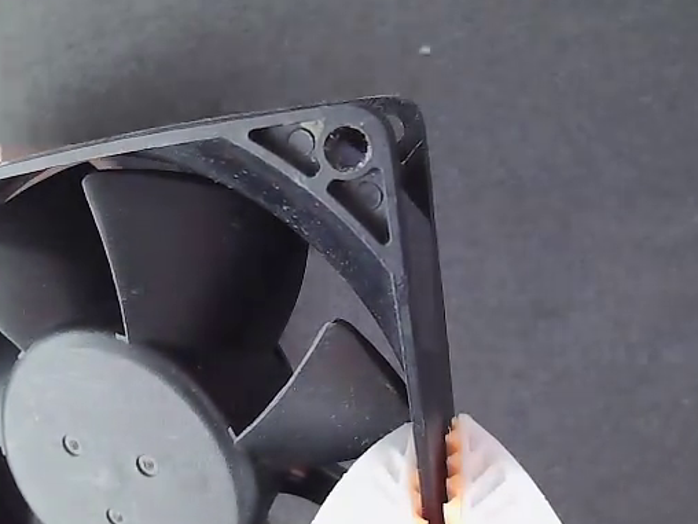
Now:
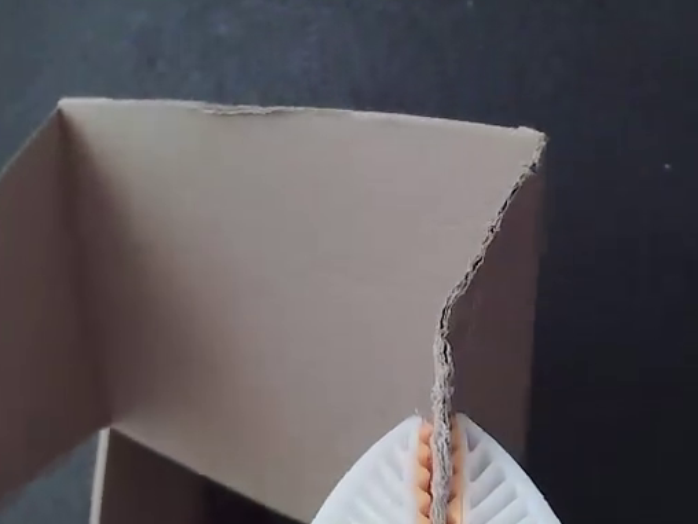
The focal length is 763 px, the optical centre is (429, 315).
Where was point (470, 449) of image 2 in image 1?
moved
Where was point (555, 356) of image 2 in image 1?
[85, 87]
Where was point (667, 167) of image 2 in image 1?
out of view
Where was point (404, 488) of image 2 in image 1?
moved
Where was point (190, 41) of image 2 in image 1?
out of view
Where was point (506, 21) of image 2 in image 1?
out of view
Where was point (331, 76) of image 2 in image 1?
out of view
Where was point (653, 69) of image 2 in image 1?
out of view
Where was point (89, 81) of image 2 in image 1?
out of view
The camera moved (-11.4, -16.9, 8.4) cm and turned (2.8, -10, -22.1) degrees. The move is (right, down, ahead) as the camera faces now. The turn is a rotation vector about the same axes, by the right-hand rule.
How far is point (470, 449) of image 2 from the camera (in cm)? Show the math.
Same point in image 1: it moved, so can't triangulate
Estimated depth ~ 14.5 cm
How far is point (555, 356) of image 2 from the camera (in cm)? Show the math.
Same point in image 1: (85, 87)
Lens distortion: too large to triangulate
Estimated depth ~ 29.3 cm
